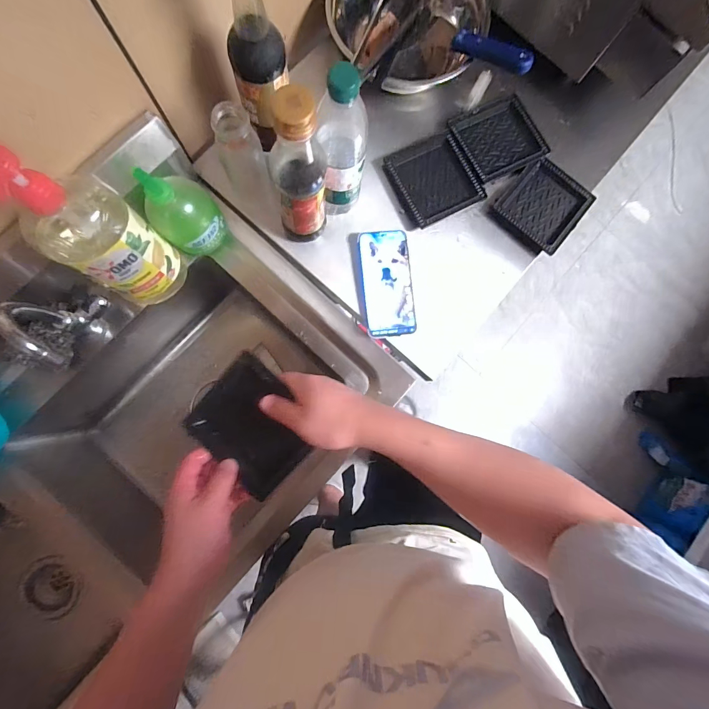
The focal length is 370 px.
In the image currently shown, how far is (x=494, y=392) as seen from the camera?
1.604 metres

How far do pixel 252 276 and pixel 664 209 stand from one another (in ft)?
7.190

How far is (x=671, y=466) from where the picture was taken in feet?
5.001

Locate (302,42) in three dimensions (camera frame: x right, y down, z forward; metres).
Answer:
(-0.092, -0.551, 0.648)

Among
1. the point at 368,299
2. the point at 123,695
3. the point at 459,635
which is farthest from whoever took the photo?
the point at 368,299

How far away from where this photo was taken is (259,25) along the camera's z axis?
17.04 inches

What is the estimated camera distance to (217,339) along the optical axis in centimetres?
85.0

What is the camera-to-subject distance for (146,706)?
319mm

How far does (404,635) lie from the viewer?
27.5 cm

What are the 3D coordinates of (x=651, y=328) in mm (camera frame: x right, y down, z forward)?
(1376, -120, 1703)

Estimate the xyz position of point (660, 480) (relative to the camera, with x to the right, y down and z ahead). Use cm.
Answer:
(126.8, 52.1, 152.2)

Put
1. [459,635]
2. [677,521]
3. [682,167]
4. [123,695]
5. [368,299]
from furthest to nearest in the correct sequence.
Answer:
1. [682,167]
2. [677,521]
3. [368,299]
4. [123,695]
5. [459,635]

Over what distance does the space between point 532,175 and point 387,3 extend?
14.92 inches

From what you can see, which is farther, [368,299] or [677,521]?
[677,521]

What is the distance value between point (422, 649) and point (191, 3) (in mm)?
721

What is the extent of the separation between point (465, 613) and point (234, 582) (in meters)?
0.380

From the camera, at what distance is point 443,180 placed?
0.621m

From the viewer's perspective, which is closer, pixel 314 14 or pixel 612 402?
pixel 314 14

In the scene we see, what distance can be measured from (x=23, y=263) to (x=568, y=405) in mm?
1852

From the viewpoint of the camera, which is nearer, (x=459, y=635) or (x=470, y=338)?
(x=459, y=635)

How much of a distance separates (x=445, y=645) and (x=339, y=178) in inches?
20.05

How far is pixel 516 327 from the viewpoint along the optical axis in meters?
1.625

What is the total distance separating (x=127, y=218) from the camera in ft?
1.425
